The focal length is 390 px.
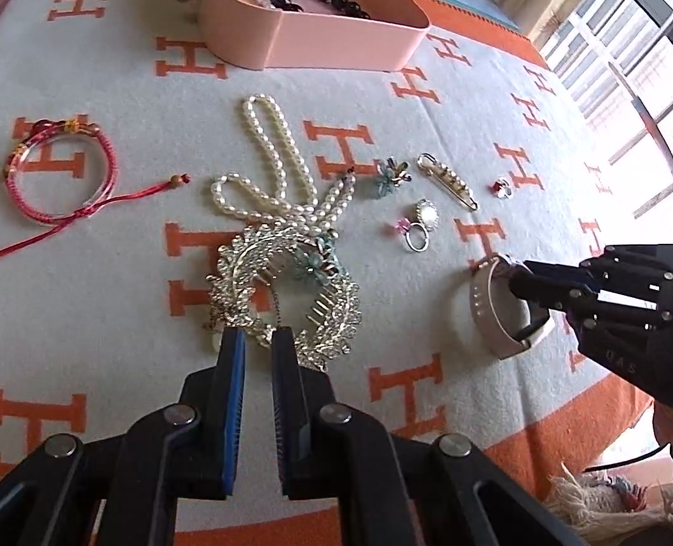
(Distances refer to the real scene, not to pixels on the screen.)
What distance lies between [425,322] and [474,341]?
37mm

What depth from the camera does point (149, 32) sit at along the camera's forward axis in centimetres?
21.2

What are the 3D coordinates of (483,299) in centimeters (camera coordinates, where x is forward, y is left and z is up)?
(22.1, -8.8, -1.7)

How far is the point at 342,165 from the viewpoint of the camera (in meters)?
0.228

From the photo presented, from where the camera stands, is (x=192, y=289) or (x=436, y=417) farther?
(x=436, y=417)

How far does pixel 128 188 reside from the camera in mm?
170

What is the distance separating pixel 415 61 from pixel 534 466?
1.093ft

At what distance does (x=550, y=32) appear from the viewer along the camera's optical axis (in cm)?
51.1

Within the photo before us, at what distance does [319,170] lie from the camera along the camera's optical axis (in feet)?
0.720

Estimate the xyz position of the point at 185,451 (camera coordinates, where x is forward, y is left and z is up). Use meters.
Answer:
(0.066, 0.027, -0.036)

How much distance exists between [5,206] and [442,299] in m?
0.241

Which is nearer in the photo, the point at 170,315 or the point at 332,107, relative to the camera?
the point at 170,315

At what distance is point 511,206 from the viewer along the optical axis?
281 mm

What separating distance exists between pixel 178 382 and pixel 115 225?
0.261 feet

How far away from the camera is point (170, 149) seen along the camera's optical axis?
18.7cm

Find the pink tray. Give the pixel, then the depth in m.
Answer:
(333, 39), 0.233 m

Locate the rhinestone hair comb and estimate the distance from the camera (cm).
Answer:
[289, 290], 18.6 cm

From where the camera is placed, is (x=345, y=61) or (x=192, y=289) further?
(x=345, y=61)

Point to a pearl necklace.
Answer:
(281, 174)

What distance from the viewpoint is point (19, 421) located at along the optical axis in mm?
115
